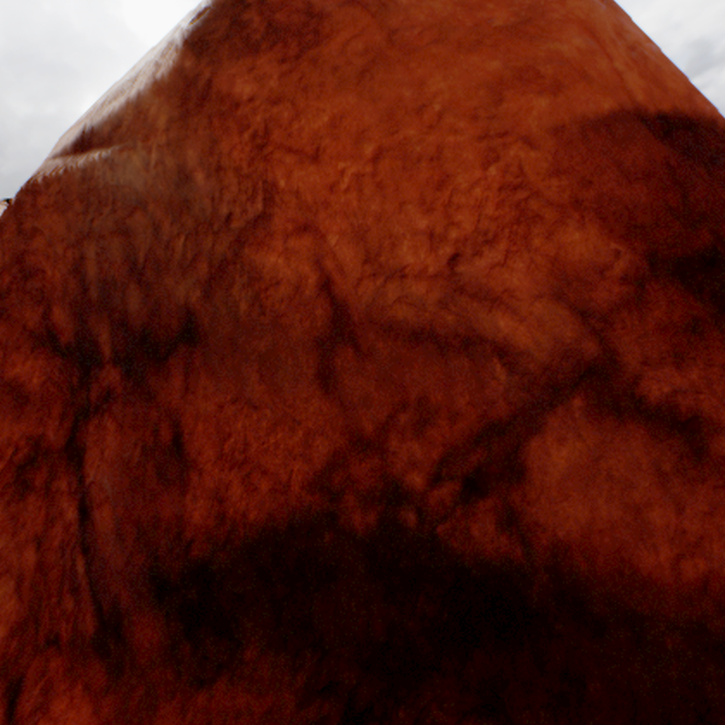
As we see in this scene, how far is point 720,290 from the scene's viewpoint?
4.79ft

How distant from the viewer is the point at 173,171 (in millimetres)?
2211

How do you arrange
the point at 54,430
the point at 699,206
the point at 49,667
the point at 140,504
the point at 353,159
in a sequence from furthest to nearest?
the point at 54,430 → the point at 49,667 → the point at 140,504 → the point at 353,159 → the point at 699,206

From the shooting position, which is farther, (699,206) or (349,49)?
(349,49)

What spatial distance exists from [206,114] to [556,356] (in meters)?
1.58

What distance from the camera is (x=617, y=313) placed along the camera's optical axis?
1502 mm

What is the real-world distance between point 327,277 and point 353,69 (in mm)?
711

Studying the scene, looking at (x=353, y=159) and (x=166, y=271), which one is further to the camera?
(x=166, y=271)

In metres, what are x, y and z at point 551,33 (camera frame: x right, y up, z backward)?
(0.60, 1.05, -1.83)

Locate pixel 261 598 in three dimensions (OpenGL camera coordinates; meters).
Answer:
(-0.36, -0.83, -1.90)

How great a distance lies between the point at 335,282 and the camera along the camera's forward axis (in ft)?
6.23

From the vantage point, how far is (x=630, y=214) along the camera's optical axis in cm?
156

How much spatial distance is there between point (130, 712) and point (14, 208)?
104 inches

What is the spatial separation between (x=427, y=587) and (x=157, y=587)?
1.13 m

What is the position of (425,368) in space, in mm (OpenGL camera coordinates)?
(193, -20, -1745)

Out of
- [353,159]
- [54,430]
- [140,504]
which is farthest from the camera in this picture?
[54,430]

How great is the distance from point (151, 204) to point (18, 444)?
181 centimetres

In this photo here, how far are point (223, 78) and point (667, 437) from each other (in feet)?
6.30

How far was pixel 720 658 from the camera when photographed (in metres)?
1.30

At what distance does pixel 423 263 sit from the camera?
5.77ft

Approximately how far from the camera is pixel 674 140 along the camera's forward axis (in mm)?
1704

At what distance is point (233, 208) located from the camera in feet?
6.86
